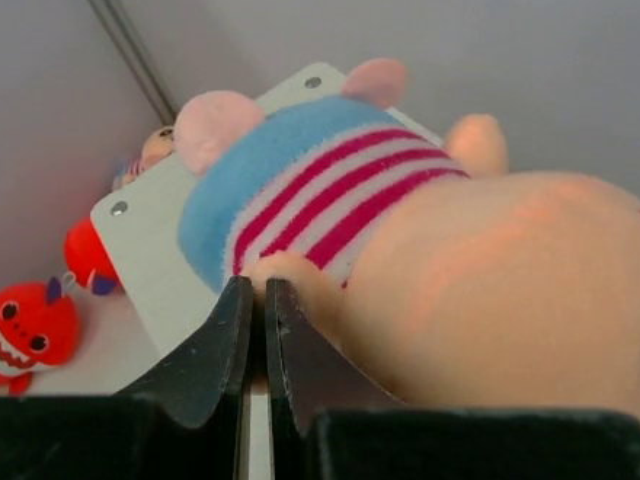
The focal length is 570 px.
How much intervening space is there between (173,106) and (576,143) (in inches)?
25.59

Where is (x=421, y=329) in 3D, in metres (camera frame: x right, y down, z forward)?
(0.021, 0.019, 0.123)

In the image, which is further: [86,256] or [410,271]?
[86,256]

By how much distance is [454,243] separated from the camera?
0.419ft

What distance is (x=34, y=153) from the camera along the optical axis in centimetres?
77.0

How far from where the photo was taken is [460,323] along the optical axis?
0.394ft

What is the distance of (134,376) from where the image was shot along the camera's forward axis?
2.305 feet

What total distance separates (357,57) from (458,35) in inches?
4.62

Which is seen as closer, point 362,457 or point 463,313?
point 362,457

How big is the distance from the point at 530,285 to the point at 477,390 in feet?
0.078

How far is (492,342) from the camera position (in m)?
0.118

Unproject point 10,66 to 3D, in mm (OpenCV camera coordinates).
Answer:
(-400, -225, 696)

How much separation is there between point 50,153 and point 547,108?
667mm

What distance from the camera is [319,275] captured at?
142mm

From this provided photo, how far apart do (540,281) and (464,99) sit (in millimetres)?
370

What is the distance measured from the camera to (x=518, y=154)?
0.470 m

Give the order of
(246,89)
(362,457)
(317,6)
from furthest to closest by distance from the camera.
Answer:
(246,89) > (317,6) > (362,457)

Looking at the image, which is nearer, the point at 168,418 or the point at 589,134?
the point at 168,418

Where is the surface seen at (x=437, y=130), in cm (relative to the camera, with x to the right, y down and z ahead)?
(10.4, -9.9, 51.5)

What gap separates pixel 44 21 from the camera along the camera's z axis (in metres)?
0.703

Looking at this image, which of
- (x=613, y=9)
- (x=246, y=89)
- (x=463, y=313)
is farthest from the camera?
(x=246, y=89)

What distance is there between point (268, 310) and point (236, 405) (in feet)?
0.147

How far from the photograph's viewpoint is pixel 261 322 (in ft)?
0.387
